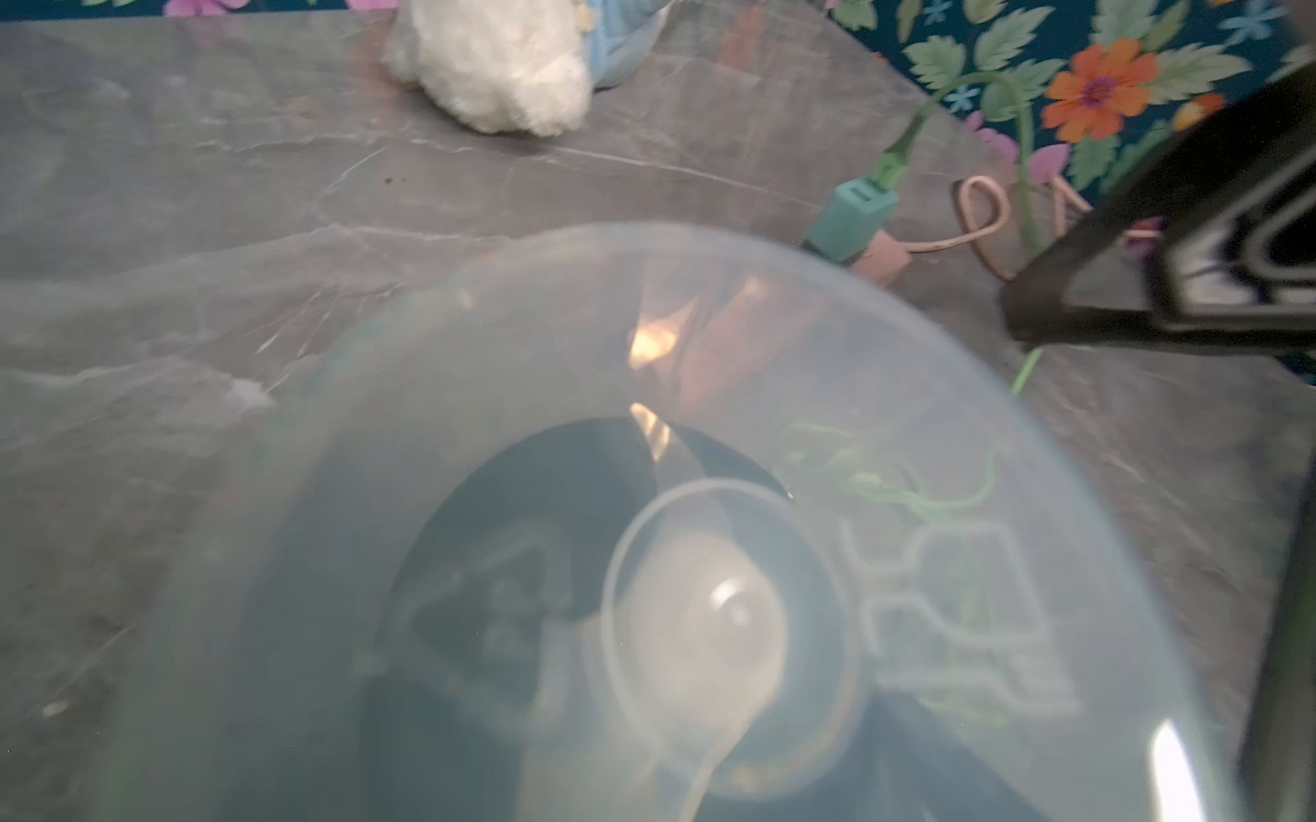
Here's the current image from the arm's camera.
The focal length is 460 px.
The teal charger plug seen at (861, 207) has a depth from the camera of 26.3 cm.
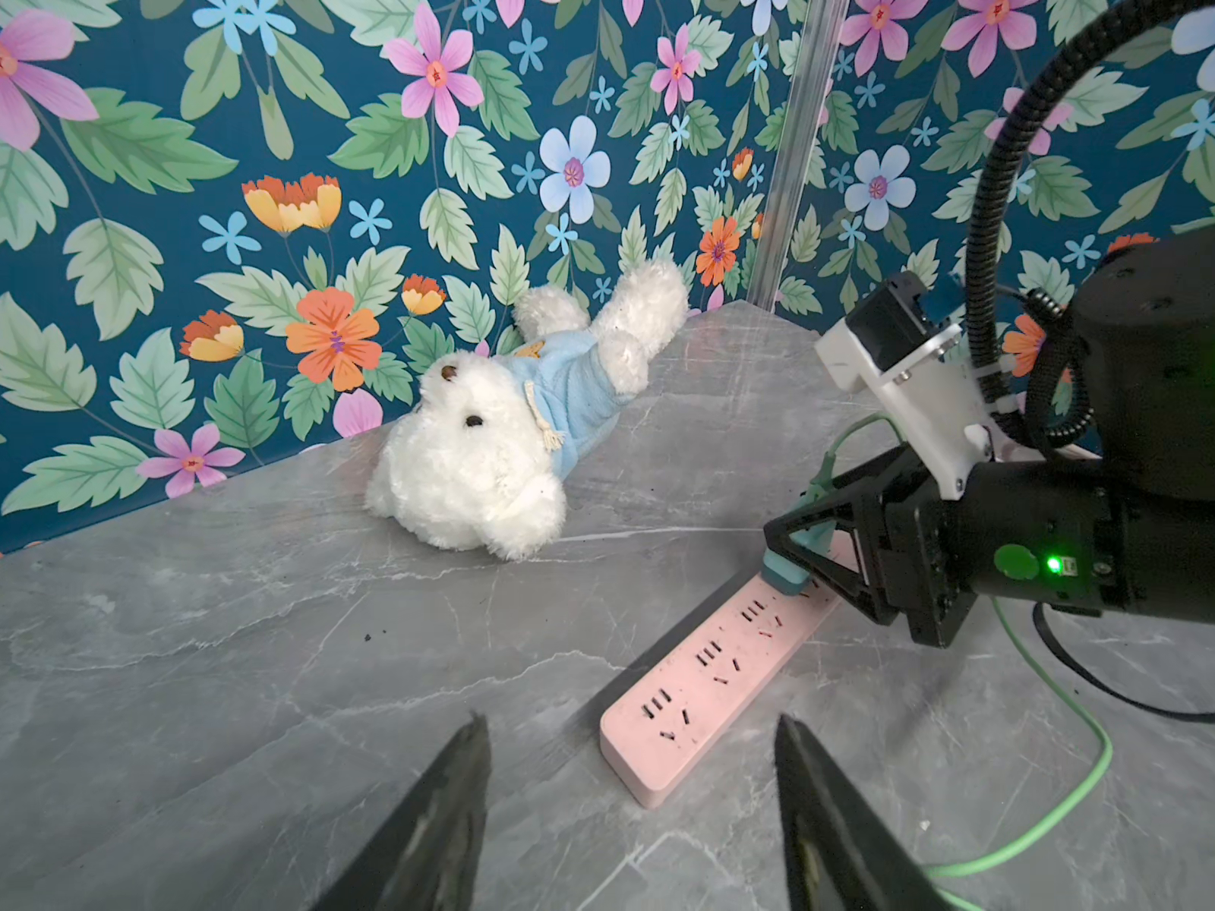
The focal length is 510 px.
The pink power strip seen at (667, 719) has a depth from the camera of 26.0 cm.
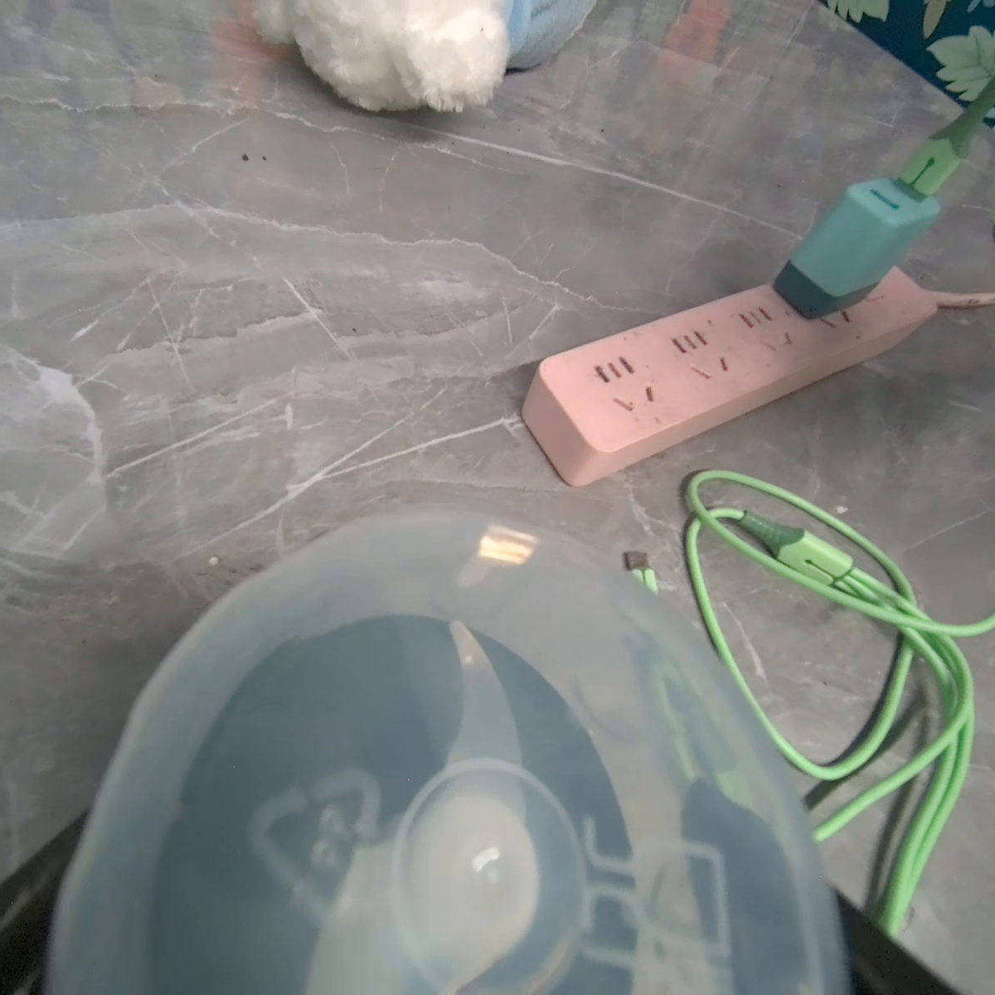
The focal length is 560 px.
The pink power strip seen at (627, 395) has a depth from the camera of 21.4 cm.
